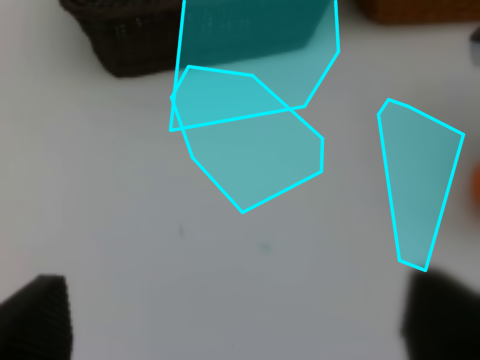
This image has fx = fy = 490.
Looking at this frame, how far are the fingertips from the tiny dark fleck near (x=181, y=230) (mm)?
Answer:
307 millimetres
